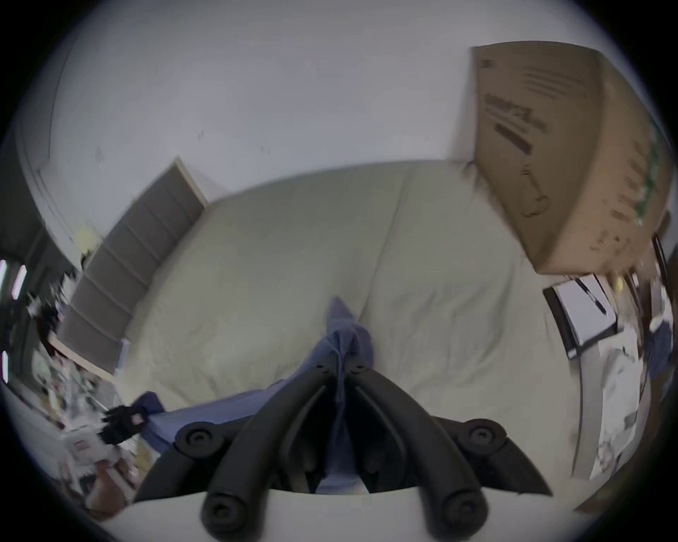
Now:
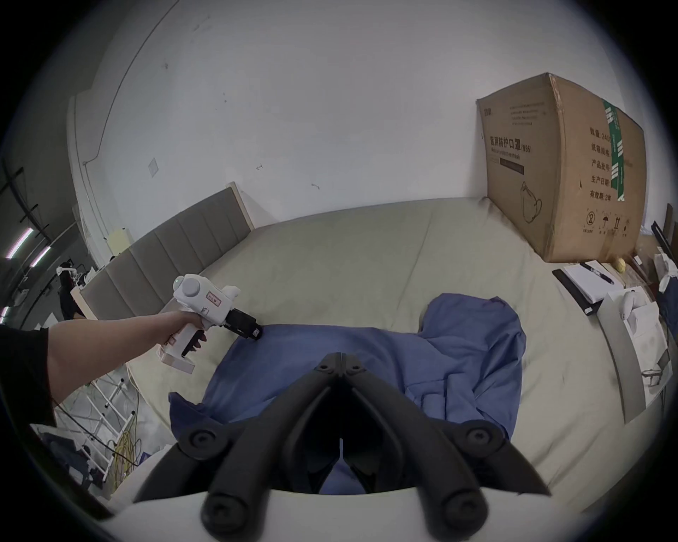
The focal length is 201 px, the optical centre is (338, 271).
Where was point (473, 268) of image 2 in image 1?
[447, 285]
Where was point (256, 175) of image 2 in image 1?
[200, 146]
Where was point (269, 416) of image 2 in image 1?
on the gripper
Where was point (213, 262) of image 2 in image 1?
[168, 254]
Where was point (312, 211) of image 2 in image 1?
[266, 178]
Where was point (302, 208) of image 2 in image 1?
[255, 176]
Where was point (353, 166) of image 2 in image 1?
[307, 124]
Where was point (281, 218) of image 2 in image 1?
[234, 189]
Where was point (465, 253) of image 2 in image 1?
[440, 257]
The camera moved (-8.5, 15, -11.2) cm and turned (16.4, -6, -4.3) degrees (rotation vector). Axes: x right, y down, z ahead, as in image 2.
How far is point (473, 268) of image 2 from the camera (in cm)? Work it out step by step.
Match in image 1: (447, 285)
Lens distortion: too large to triangulate
Estimated depth ≈ 42.4 cm
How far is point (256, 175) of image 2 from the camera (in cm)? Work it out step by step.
Match in image 1: (200, 146)
Lens distortion: too large to triangulate
Estimated depth ≈ 112.9 cm
